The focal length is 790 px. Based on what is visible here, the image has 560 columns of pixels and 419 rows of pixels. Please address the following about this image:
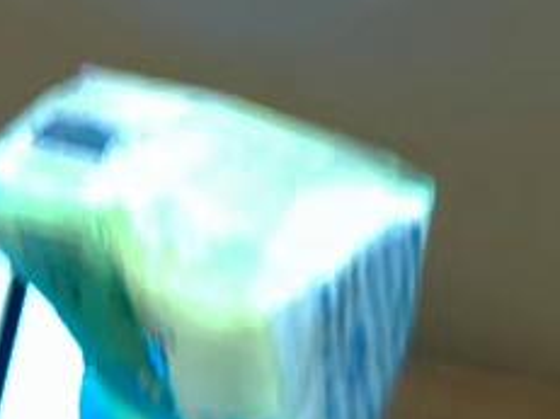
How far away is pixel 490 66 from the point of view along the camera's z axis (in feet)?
0.945

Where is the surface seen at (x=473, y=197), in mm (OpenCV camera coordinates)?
(83, -5, 335)

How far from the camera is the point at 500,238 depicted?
35.3 centimetres

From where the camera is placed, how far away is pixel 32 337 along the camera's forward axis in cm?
23.7

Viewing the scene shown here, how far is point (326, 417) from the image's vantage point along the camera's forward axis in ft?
0.233

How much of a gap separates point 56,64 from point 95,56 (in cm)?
1.6

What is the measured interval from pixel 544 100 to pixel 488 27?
1.64 inches

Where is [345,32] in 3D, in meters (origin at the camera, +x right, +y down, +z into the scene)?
(0.024, -0.063, 0.279)

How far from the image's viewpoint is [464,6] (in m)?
0.270

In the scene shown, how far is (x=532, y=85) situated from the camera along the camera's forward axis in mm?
294

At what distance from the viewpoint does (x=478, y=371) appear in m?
0.397

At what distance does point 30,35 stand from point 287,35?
93 millimetres

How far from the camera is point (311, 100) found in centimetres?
30.1

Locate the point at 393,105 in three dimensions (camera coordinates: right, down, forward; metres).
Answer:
(0.044, -0.040, 0.301)

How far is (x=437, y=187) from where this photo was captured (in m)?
0.331

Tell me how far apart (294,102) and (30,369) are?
0.449 feet
